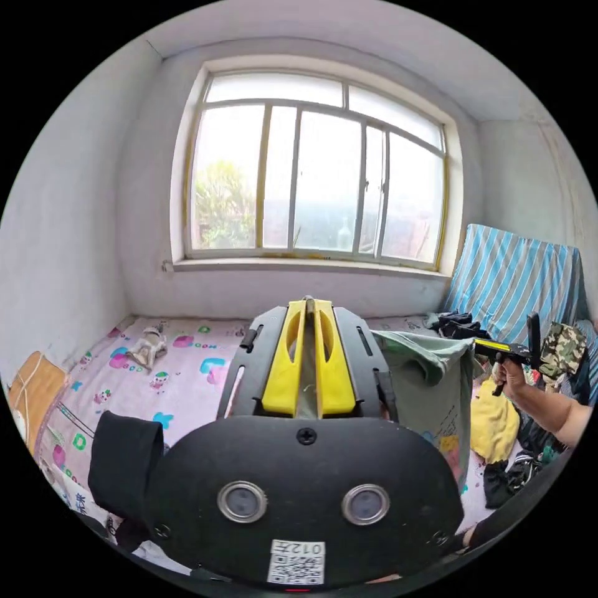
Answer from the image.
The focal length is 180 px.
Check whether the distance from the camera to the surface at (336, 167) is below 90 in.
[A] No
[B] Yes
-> B
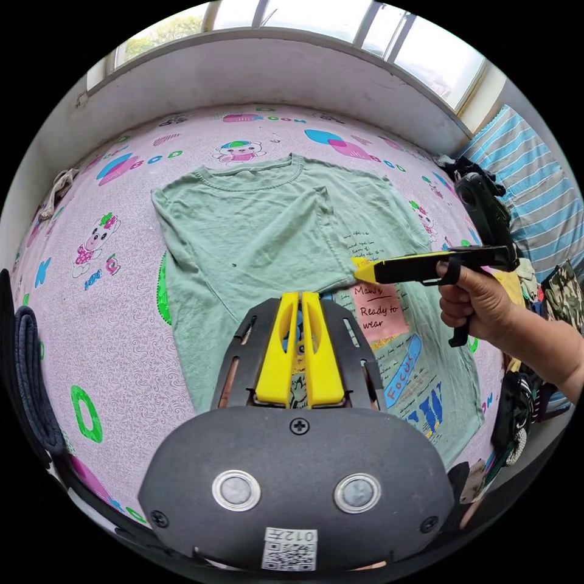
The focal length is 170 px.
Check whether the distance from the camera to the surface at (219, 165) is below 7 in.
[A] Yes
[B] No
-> B
